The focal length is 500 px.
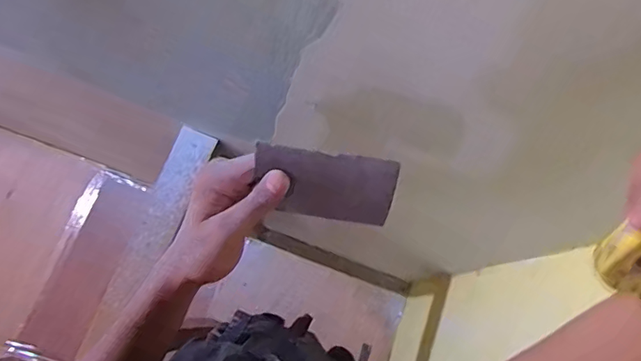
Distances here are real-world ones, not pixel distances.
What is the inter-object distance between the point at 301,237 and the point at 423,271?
427 mm

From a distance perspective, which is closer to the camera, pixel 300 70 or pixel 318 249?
pixel 300 70

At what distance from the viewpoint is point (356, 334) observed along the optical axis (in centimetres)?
166.5

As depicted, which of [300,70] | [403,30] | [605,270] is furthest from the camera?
[300,70]

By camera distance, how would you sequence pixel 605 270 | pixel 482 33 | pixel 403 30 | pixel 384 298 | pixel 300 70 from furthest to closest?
pixel 384 298 > pixel 300 70 > pixel 403 30 > pixel 482 33 > pixel 605 270

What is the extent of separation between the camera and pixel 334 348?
1.659 m

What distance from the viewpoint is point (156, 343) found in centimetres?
40.1

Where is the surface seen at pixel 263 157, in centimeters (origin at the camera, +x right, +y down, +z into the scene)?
(-3.9, -1.6, 34.3)

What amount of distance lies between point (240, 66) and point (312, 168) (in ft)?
0.766

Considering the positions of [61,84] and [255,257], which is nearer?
[61,84]

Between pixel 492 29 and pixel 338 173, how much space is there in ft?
0.437

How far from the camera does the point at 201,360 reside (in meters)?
0.562

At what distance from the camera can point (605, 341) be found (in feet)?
0.971

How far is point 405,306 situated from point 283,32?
1.393 m

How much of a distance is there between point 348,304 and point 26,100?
3.682ft

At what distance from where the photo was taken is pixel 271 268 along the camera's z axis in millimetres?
1724

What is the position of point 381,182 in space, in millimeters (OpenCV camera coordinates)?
(42, 1, 346)

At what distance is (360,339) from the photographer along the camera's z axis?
1656 millimetres

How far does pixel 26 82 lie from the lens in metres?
1.197

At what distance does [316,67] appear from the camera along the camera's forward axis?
45.2cm

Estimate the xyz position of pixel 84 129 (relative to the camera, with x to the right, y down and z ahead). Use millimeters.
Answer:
(-675, -144, 1439)

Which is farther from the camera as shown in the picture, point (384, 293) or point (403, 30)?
point (384, 293)

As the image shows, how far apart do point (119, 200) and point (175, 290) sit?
1.585 meters
